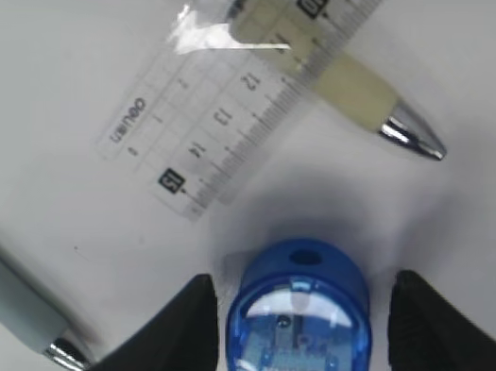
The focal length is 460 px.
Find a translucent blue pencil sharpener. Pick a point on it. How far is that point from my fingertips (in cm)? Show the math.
Where the fingertips would meet: at (299, 286), depth: about 12.1 cm
Translucent blue pencil sharpener: at (299, 323), depth: about 11.3 cm
Ahead = object depth - fingertip depth = 11.3 - 12.1 = -0.8 cm
Right of the fingertips: about 0.0 cm
Down from the fingertips: about 0.7 cm
Total distance = sqrt(ahead^2 + right^2 + down^2) = sqrt((-0.8)^2 + 0.0^2 + 0.7^2) = 1.1 cm
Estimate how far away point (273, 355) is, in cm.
11.8
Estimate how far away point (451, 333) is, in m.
0.087
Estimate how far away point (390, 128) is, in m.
0.101
